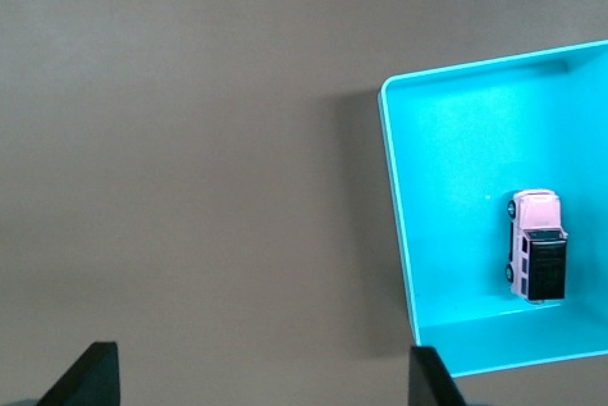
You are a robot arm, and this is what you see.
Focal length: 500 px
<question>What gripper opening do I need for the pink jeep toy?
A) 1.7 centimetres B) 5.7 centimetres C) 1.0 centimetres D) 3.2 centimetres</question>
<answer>B</answer>
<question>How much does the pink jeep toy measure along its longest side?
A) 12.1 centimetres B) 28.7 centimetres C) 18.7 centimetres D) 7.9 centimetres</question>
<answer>A</answer>
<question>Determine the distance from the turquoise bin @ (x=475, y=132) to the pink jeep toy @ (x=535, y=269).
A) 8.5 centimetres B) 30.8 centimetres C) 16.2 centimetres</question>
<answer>C</answer>
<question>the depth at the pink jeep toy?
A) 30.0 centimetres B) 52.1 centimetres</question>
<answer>B</answer>
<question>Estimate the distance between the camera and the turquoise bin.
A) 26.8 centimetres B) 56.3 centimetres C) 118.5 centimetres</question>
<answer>B</answer>
